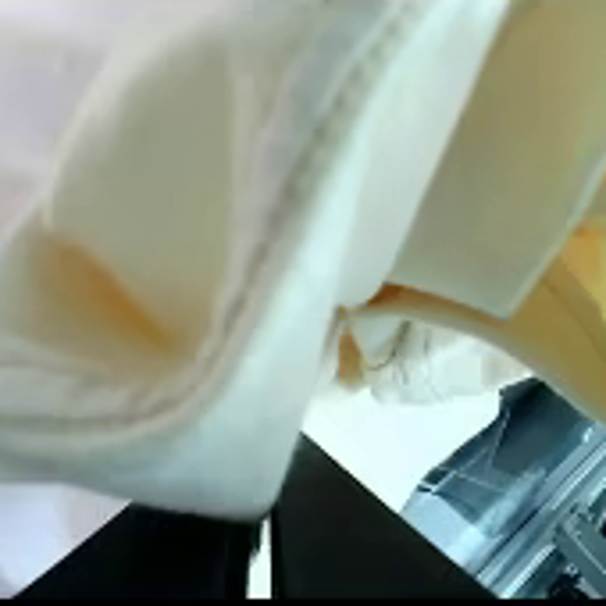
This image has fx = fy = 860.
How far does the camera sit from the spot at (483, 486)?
~45.4 centimetres

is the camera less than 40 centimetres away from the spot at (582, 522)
No

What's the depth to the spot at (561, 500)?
~58.6 centimetres

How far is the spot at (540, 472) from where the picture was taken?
~51.0 centimetres

